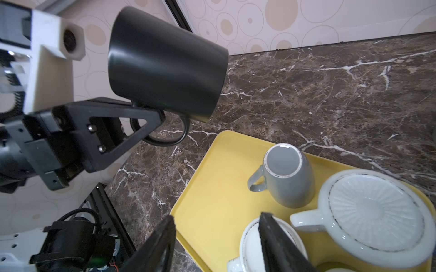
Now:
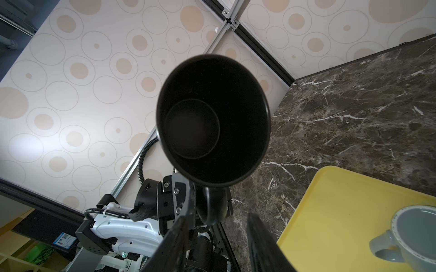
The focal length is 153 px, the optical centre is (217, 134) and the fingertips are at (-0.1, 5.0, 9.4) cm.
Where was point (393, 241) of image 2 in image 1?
[263, 172]
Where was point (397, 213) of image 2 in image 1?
[268, 150]
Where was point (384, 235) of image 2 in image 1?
[257, 171]
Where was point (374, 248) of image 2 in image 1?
[249, 185]
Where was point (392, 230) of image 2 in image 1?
[264, 163]
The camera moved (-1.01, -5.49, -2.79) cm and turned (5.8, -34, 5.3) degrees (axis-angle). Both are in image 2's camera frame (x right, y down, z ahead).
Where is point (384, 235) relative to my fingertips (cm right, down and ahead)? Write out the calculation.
Same point in image 1: (257, 171)
Lens distortion: small
Corrected for the turn = (257, 171) rotated by (-5.8, 34, -5.3) degrees = (403, 199)
Disparity in y = 199 - 235 = -36 px
Pixels from centre = 199 - 134 = 65 px
Depth = (focal length * move down - pixels from centre * move ahead) / disparity = (153 * (-5.49) - 65 * (-2.79)) / (-36) = (-839.97 - (-181.35)) / (-36) = -658.62 / (-36) = 18.3 cm
Right of the camera ~ 20.1 cm
Down from the camera ~ 11.4 cm
Offset = (right, down, depth) - fingertips = (20.1, 11.4, 18.3) - (-0.1, 5.0, 9.4) = (20.2, 6.4, 8.9) cm
Between the fingers? no
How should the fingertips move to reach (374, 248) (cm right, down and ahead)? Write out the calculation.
Same point in image 1: (249, 185)
Lens distortion: small, but non-square pixels can throw off triangulation
Depth by eye ~ 21.3 cm
Right of the camera ~ 22.0 cm
Down from the camera ~ 15.0 cm
Offset = (right, down, depth) - fingertips = (22.0, 15.0, 21.3) - (-0.1, 5.0, 9.4) = (22.1, 10.0, 11.9) cm
Between the fingers? no
